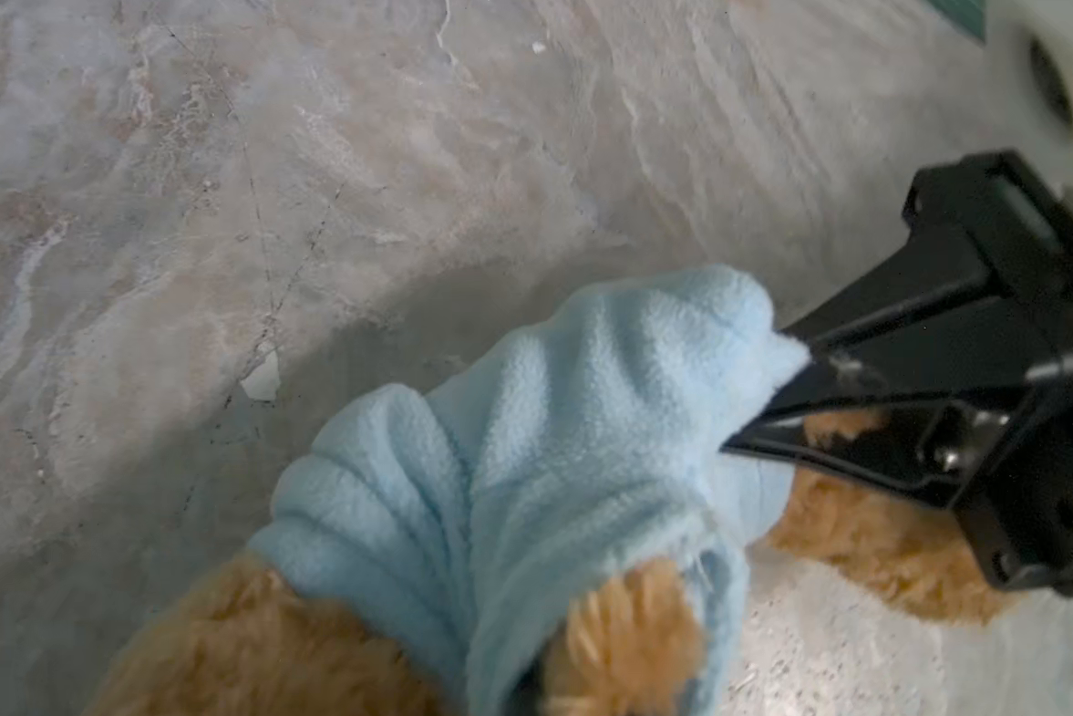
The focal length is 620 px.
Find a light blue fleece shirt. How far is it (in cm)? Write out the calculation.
Position in the image: (462, 505)
Edges: (334, 416), (744, 557)
Size in pixels = √((744 - 334)² + (557 - 416)²) = 434 px
Real size ≈ 9.8 cm
Depth = focal length · real size / size in pixels = 620 · 9.8 / 434 = 14.0 cm
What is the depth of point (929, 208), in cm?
17.2
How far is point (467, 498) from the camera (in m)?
0.13
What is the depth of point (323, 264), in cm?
28.6
